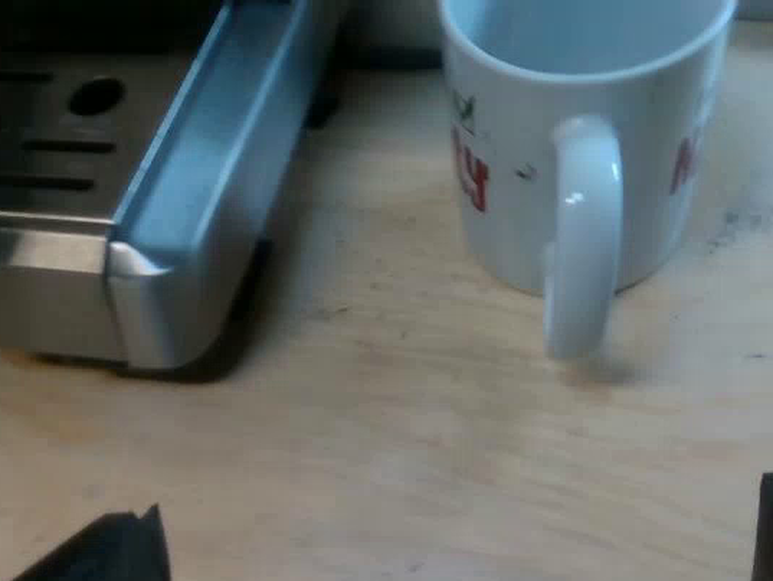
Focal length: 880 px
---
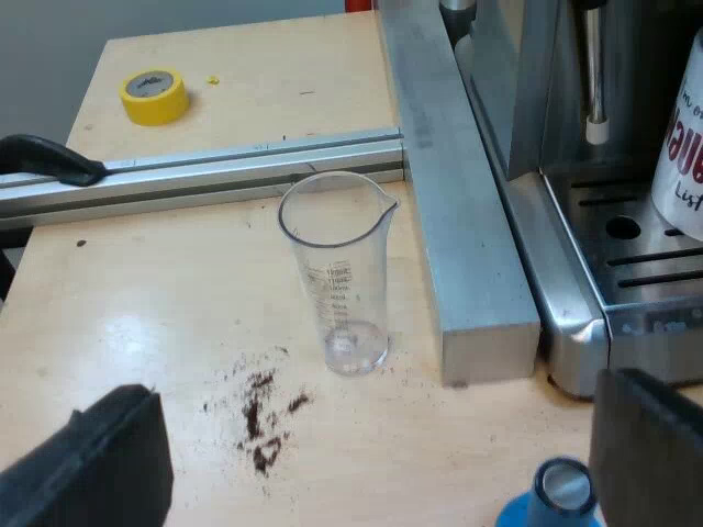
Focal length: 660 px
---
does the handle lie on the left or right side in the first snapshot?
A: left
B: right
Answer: B
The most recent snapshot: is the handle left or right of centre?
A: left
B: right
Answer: A
